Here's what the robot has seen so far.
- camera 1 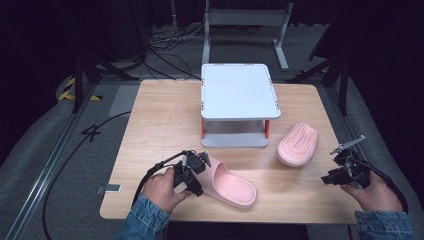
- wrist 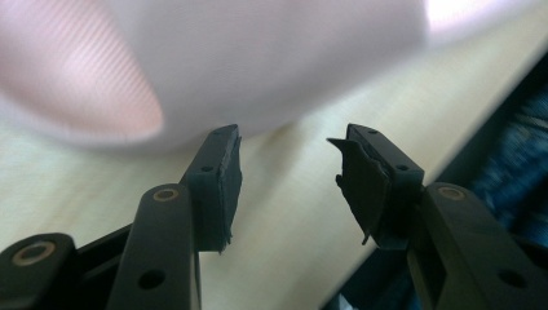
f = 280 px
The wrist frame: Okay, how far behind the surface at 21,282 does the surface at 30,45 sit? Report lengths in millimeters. Approx. 64 mm.
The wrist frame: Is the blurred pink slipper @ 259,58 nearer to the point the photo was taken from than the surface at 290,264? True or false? True.
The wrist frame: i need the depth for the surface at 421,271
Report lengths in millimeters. Approx. 72 mm.
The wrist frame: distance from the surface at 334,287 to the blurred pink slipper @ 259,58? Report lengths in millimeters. Approx. 130 mm.
